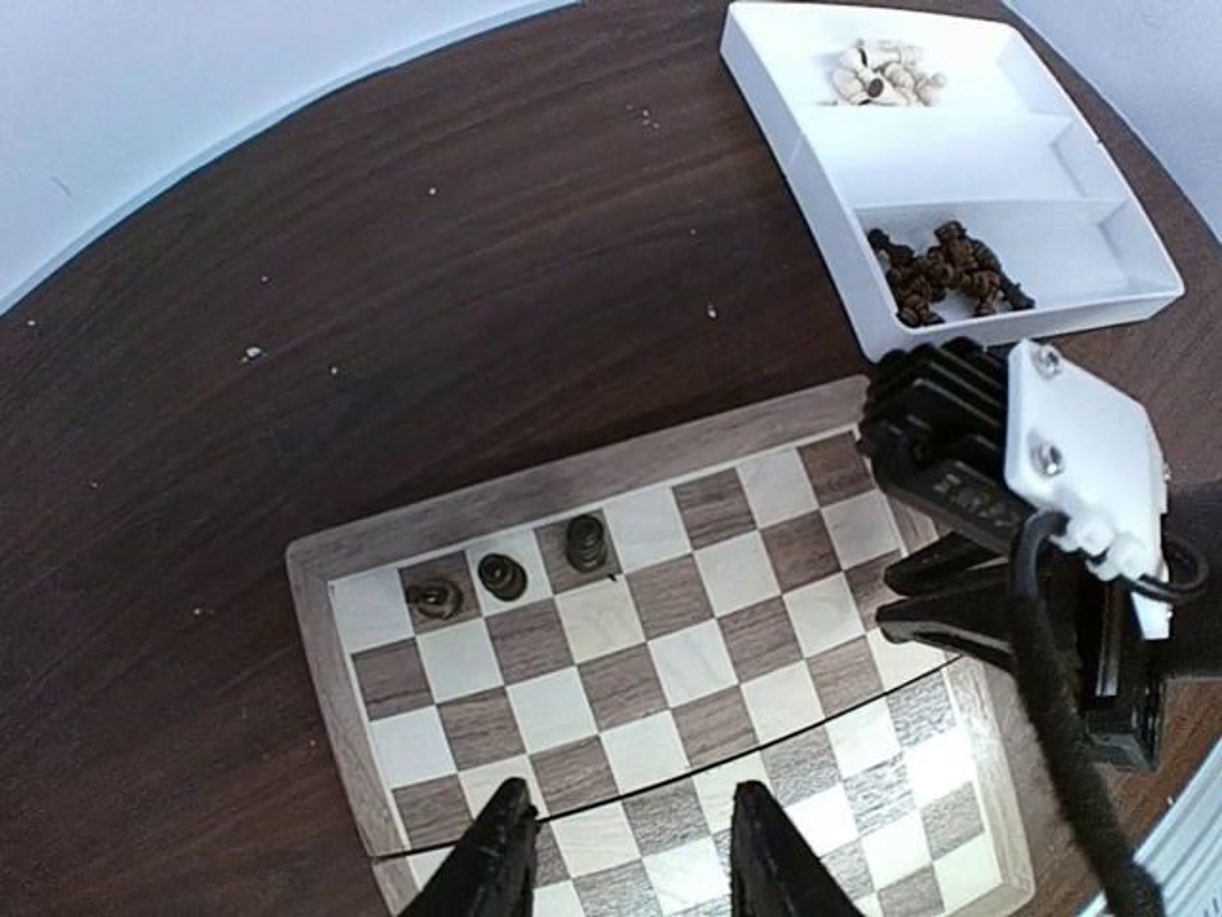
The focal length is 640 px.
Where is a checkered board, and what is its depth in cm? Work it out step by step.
Location: (722, 635)
Edge pixels: (597, 504), (679, 777)
Size in pixels = √((679 - 597)² + (777 - 504)²) = 285 px
Physical size ≈ 12.0 cm
Distance = focal length × physical size / size in pixels = 640 × 12.0 / 285 = 26.9 cm
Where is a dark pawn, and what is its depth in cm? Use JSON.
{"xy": [583, 535], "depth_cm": 24.9}
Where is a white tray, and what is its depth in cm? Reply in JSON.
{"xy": [1007, 161], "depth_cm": 37.9}
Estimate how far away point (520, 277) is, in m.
0.329
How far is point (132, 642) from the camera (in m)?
0.263
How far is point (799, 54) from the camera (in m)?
0.389
